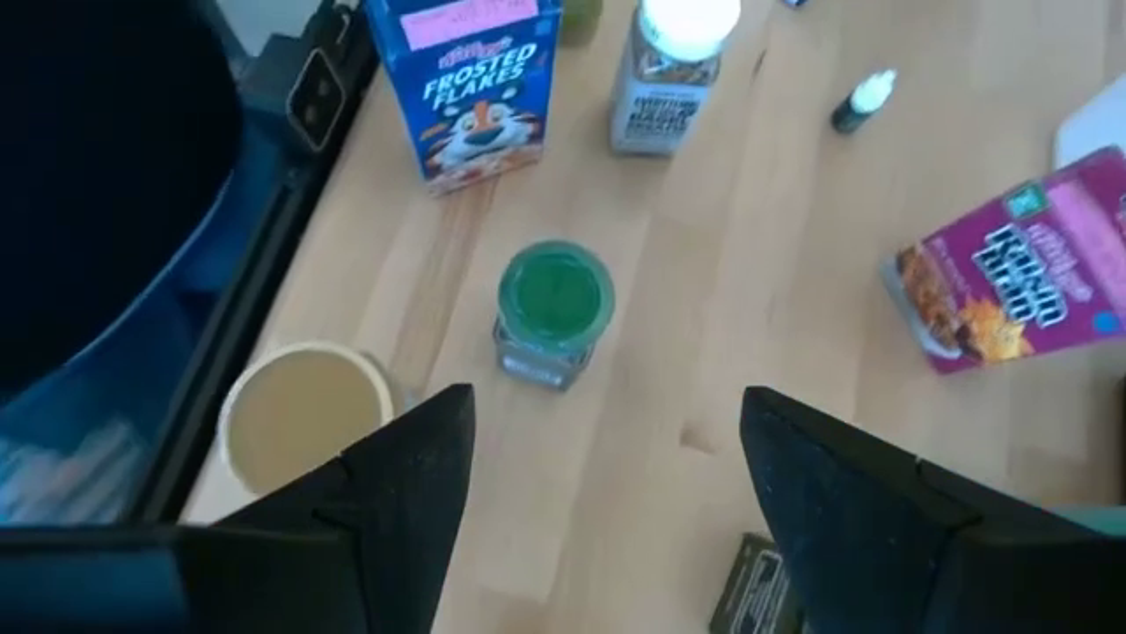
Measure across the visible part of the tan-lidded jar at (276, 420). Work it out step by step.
Real size ≈ 6.0 cm
Edges: (220, 457), (375, 357)
Size in the image = √((375 − 220)² + (457 − 357)²) = 184 px
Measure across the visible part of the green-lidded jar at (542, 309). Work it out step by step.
Real size ≈ 4.3 cm
Edges: (497, 294), (605, 330)
Size in the image = √((605 − 497)² + (330 − 294)²) = 114 px
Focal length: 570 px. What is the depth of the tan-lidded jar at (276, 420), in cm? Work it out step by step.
Distance from the camera = focal length × real size ÷ size in the image = 570 × 6.0 ÷ 184 = 18.6 cm
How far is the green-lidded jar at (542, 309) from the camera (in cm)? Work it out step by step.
Distance from the camera = focal length × real size ÷ size in the image = 570 × 4.3 ÷ 114 = 21.5 cm
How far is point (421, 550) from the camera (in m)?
0.077
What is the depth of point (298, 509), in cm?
6.1
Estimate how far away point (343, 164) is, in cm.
33.8
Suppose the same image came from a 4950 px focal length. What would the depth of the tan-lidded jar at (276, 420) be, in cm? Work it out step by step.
Distance from the camera = focal length × real size ÷ size in the image = 4950 × 6.0 ÷ 184 = 161.4 cm
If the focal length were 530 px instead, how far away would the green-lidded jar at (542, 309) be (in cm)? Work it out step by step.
Distance from the camera = focal length × real size ÷ size in the image = 530 × 4.3 ÷ 114 = 20.0 cm
